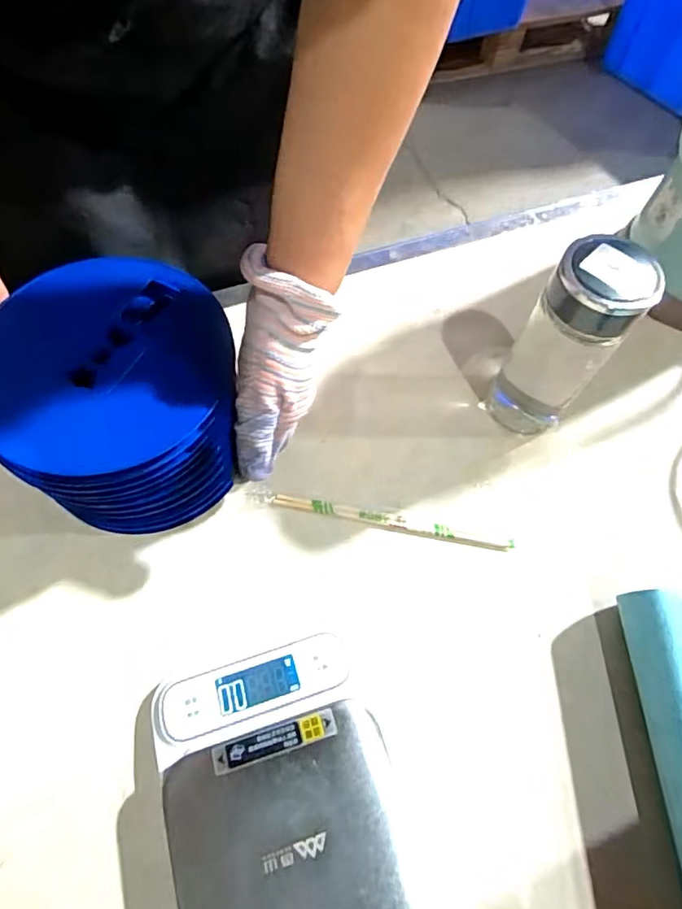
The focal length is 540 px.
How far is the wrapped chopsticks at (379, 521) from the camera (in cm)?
44.0
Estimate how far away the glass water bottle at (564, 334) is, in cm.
42.0
